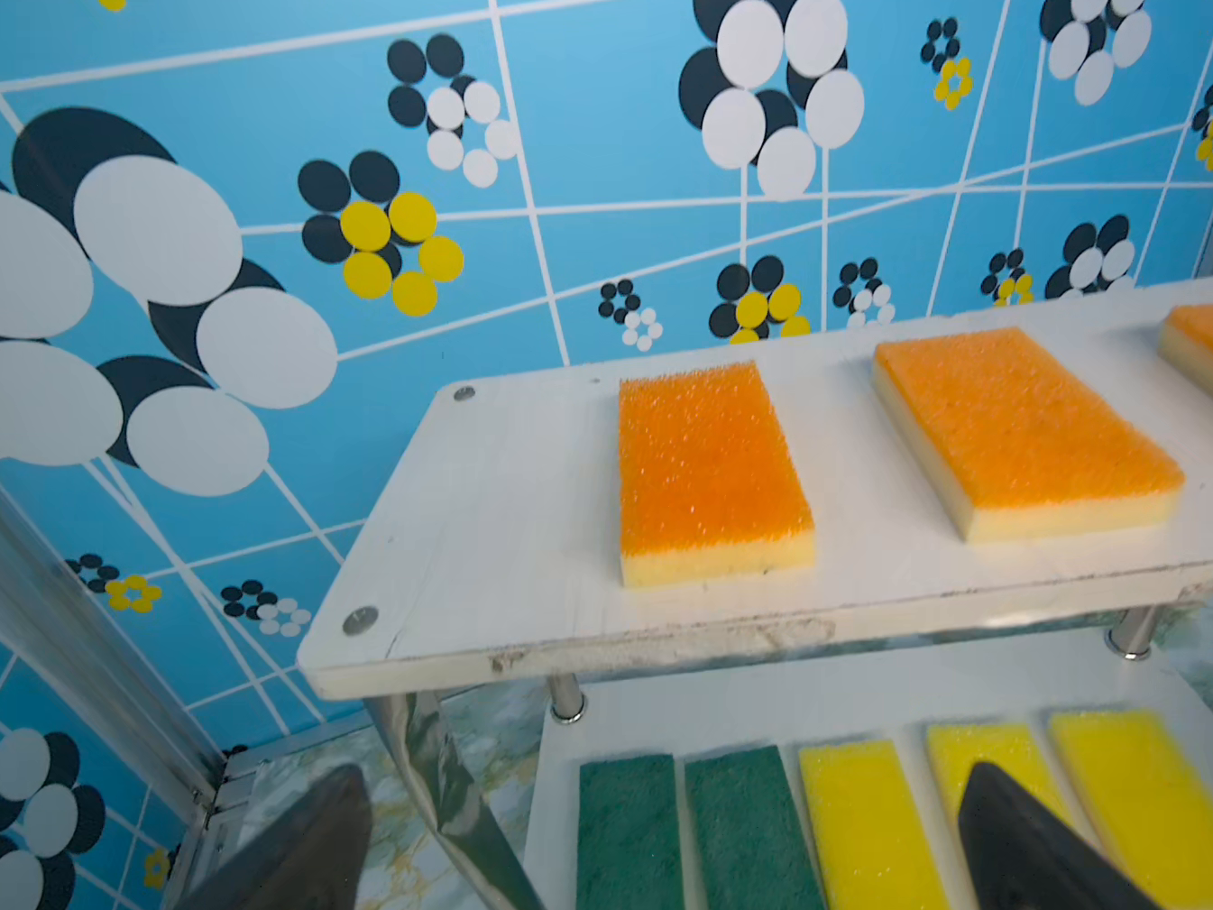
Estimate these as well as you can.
the orange foam sponge at [715, 510] is the destination; in depth from the camera, the green sponge at [763, 893] goes closer
In this shot, the vertical image direction of the green sponge at [763, 893] with respect to the orange foam sponge at [715, 510] is down.
